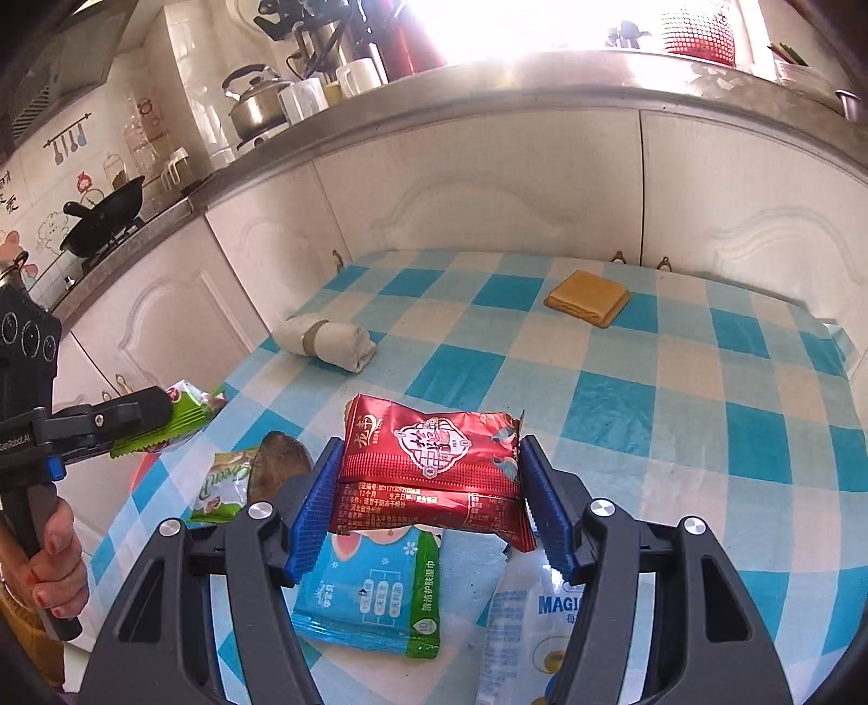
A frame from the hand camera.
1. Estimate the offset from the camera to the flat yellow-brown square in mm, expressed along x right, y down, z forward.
[128, -51, 256]
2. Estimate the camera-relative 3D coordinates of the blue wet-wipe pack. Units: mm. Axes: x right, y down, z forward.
[-29, 108, 127]
